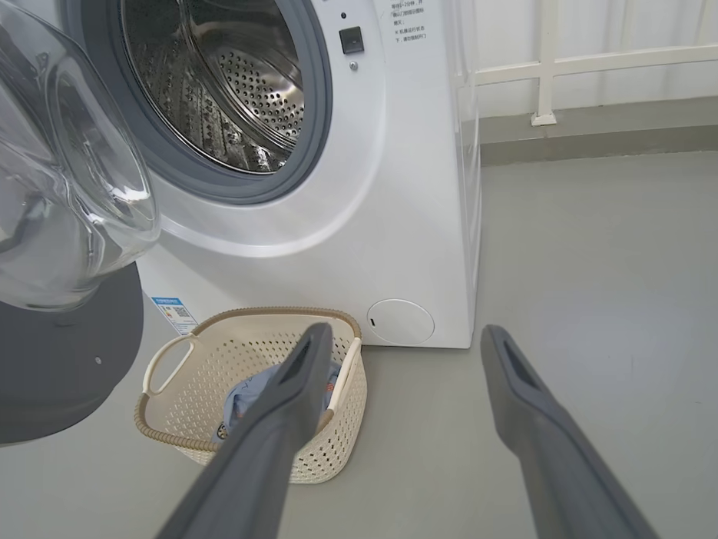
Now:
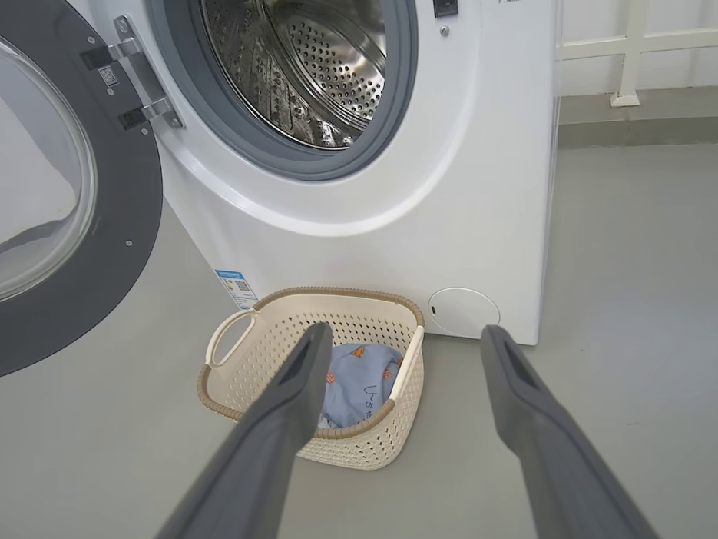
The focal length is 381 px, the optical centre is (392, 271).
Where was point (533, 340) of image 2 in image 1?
[467, 344]
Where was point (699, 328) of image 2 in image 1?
[612, 322]
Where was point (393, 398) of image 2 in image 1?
[332, 408]
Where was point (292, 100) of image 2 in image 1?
[225, 126]
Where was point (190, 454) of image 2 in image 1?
[131, 489]
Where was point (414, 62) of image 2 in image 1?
[329, 94]
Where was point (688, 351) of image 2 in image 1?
[602, 342]
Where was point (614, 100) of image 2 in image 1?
[534, 119]
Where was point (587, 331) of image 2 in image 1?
[515, 332]
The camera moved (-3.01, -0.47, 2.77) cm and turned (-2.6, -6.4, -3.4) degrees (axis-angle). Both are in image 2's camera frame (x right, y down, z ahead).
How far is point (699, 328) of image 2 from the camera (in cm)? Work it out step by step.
Same point in image 1: (612, 322)
Lens distortion: too large to triangulate
Depth by eye ≈ 52.1 cm
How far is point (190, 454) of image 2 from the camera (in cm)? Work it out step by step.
Same point in image 1: (131, 489)
Lens distortion: too large to triangulate
Depth by eye ≈ 54.6 cm
